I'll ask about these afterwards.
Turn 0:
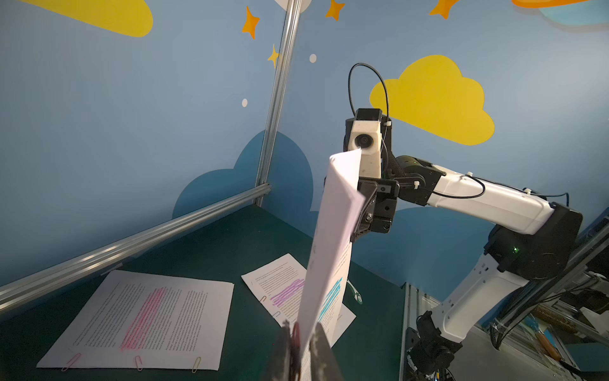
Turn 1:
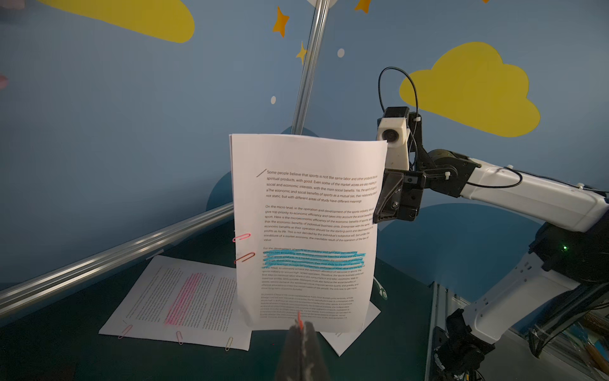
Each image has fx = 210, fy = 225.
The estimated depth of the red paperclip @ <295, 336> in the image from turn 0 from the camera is 0.086 m.
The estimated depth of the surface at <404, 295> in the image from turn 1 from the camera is 0.709 m.
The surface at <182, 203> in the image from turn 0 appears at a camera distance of 0.655 m.
